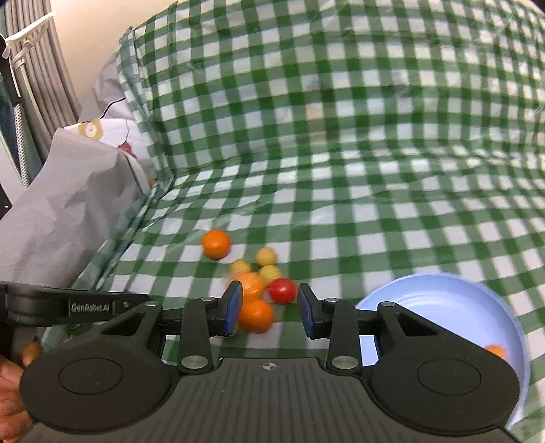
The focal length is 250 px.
How far from the camera would you say the spot at (358, 87) is?
[1] 67.8 cm
[2] 42.4 cm
2
I'd like to know the distance between the spot at (461, 213) and the spot at (265, 275).
[1] 14.4 cm
[2] 29.7 cm
2
how far is it the spot at (225, 274) to the spot at (331, 258)
[1] 13.4 cm
[2] 26.7 cm
1
